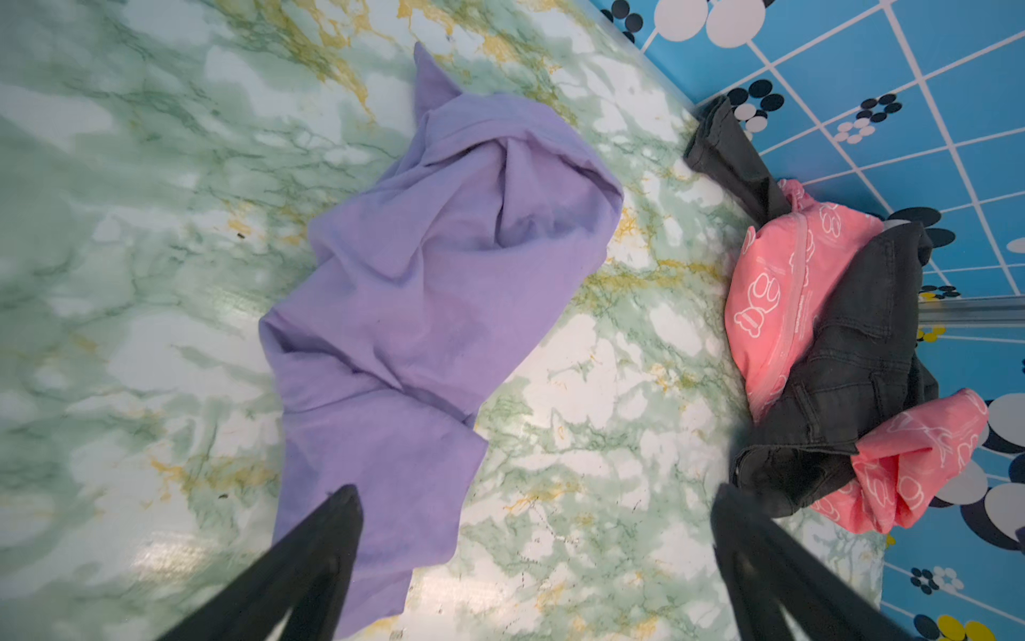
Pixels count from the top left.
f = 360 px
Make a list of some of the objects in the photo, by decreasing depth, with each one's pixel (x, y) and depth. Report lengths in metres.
- black denim garment: [861, 368], 0.422 m
- black denim garment: [719, 149], 0.418 m
- pink printed garment: [786, 270], 0.415 m
- pink printed garment: [901, 465], 0.368 m
- purple cloth: [430, 285], 0.235 m

